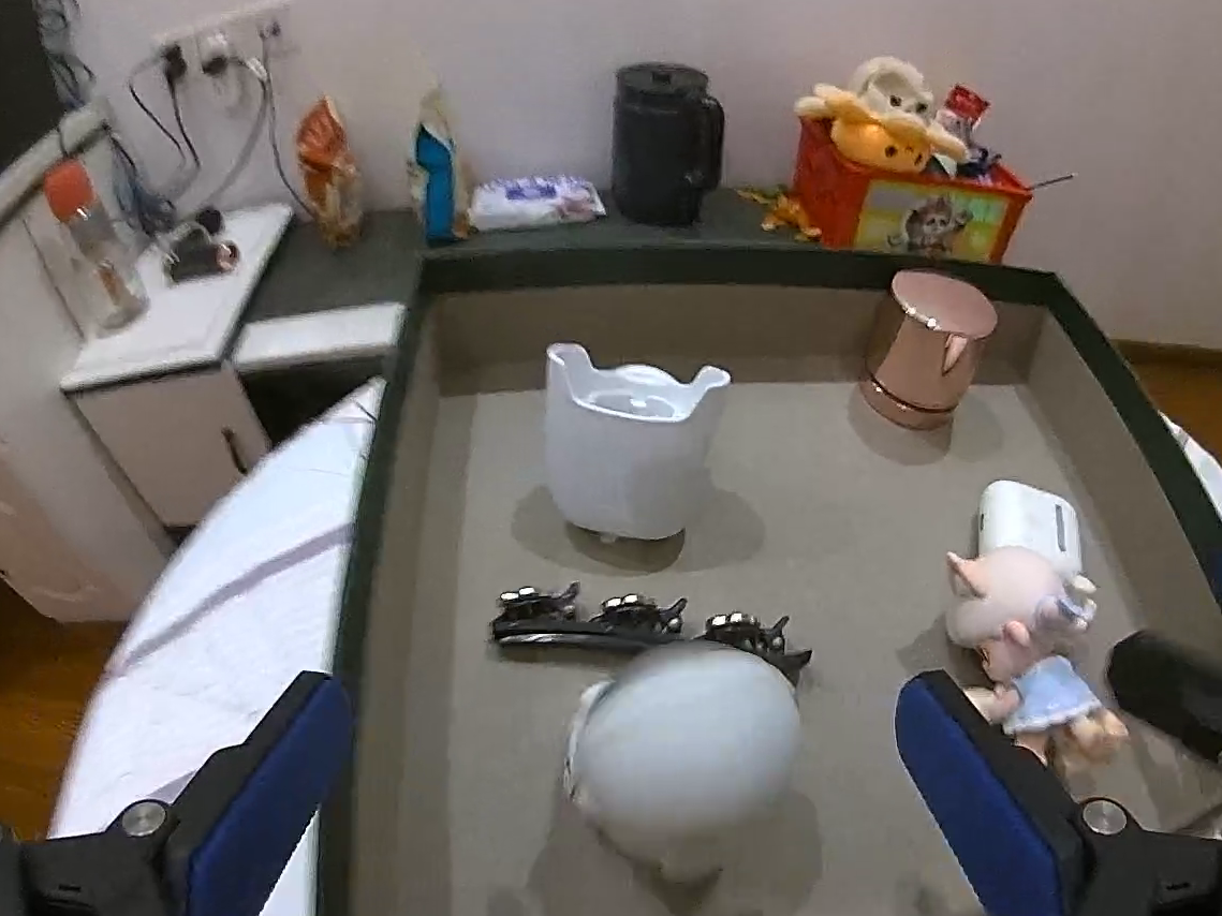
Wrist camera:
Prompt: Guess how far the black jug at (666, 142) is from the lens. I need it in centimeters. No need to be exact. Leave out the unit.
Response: 81

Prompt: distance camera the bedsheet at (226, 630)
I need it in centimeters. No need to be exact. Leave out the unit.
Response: 19

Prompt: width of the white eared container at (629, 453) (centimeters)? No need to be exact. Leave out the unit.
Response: 5

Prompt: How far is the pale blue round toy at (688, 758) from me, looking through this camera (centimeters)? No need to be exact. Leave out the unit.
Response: 11

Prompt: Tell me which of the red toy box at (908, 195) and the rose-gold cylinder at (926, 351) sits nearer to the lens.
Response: rose-gold cylinder

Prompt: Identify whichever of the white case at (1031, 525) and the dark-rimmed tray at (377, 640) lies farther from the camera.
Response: white case

